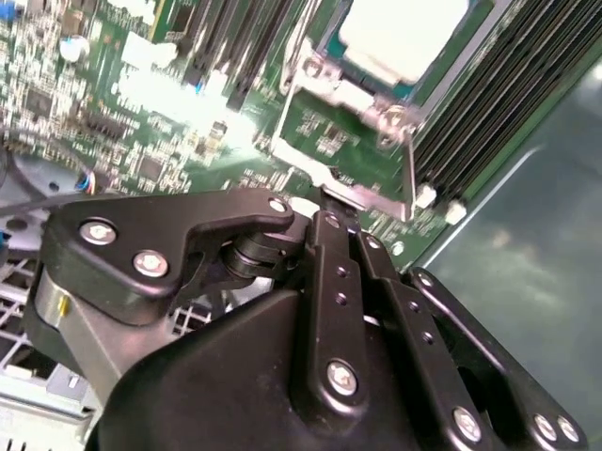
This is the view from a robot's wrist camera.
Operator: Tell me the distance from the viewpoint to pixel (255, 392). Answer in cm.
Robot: 6.1 centimetres.
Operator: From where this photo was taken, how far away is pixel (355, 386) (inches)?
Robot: 2.5 inches.
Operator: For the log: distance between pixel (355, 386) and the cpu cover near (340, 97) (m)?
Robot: 0.142 metres.
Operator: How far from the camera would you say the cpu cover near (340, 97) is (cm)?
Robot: 17.4 centimetres.
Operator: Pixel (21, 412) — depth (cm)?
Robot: 17.3 centimetres.
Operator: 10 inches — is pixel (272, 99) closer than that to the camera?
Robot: Yep.
